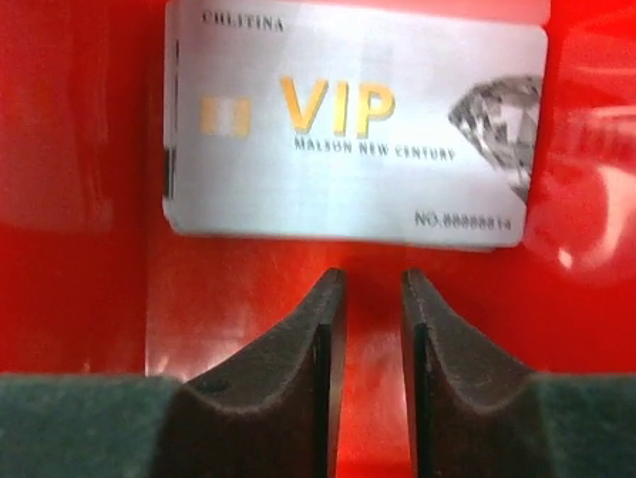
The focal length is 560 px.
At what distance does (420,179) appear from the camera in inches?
5.29

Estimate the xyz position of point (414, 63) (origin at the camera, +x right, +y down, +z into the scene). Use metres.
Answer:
(0.023, -0.041, 0.127)

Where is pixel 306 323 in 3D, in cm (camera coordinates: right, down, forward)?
(-0.2, 1.6, 10.5)

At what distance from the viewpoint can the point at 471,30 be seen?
12.5 cm

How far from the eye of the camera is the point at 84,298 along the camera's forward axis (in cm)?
12.8

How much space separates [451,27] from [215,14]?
0.053m

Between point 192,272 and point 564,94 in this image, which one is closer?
point 564,94

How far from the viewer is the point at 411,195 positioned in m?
0.135

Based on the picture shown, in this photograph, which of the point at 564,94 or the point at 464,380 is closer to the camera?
the point at 464,380

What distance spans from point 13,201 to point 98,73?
3.3 centimetres

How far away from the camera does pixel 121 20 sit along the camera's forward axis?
12.0cm

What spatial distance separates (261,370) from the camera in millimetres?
83

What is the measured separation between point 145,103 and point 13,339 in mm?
63

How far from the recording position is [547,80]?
0.422 ft

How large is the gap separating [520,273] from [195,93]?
0.295 feet

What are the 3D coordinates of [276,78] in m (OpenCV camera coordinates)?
(-0.009, -0.037, 0.128)

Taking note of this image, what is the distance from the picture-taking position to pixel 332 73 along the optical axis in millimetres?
128

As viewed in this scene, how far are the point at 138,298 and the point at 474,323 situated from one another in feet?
0.295

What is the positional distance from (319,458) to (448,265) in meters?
0.067

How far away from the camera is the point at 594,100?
0.116 meters

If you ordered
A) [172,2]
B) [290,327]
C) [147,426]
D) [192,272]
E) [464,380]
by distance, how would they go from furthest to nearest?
[192,272] > [172,2] > [290,327] > [464,380] > [147,426]

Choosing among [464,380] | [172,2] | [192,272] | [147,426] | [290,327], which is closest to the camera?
[147,426]

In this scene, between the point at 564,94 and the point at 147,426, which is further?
the point at 564,94
